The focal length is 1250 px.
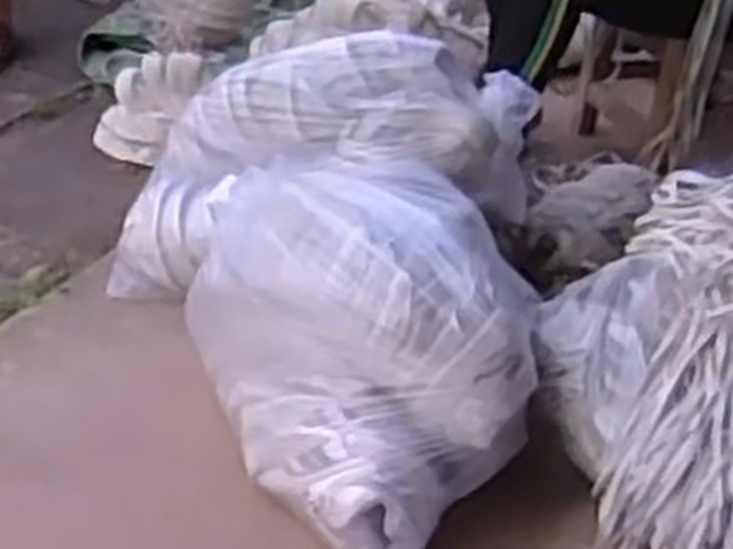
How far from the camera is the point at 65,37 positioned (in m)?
2.624

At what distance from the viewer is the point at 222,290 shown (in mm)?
1480

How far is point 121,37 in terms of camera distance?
256.4 centimetres

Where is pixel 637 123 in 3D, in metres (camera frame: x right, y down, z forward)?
(0.488, -0.272, 2.325)

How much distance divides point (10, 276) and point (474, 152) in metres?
0.694

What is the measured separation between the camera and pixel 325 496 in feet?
4.278

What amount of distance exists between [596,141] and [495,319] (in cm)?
119.8

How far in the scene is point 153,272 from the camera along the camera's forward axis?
1729mm

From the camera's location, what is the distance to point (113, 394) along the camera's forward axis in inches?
59.74

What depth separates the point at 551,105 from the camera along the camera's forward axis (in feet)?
8.113

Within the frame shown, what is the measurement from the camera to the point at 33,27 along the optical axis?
2.632m

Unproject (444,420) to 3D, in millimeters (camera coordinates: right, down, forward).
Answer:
(79, 153, 1294)

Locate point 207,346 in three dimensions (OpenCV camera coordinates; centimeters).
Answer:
(-19.4, 8.8, 150.1)

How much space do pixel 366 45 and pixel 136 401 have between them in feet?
1.882

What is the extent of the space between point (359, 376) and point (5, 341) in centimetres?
55.1

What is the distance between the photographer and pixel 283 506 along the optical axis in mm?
1374
